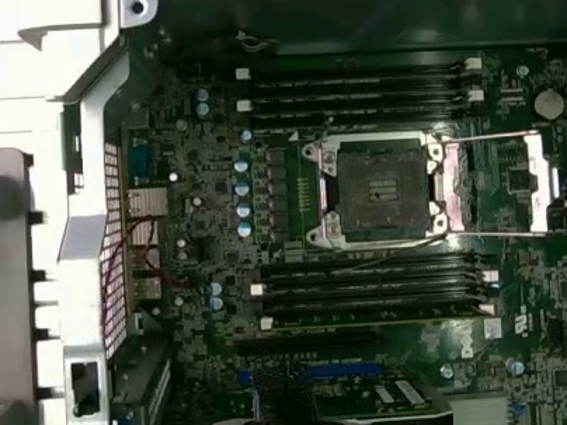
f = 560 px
What's the camera's distance to the socket at x=378, y=191? I need it in m. Number only.
Answer: 0.367
i need the depth for the surface at x=428, y=352
I need it in m. Number only.
Answer: 0.376
Depth to the surface at x=524, y=321, please. I need it in m. Number only.
Answer: 0.382
Length of the straight line joining the surface at x=268, y=176 and the socket at x=378, y=191? I need it in m. Number only.
Answer: 0.072
